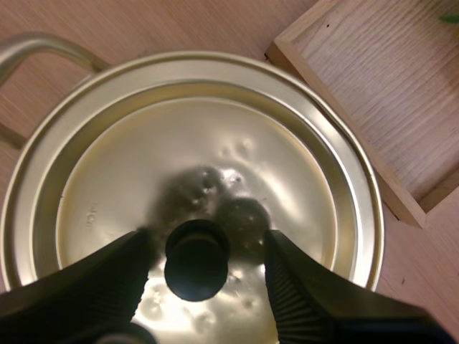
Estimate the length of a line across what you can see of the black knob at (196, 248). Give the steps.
Actual size: about 3.5 cm
Edges: (195, 301), (198, 219)
Size in pixels = sqrt((198 - 195)^2 + (301 - 219)^2) = 82 px
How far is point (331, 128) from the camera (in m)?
0.126
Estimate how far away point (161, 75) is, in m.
0.117
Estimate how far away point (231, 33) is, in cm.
19.0
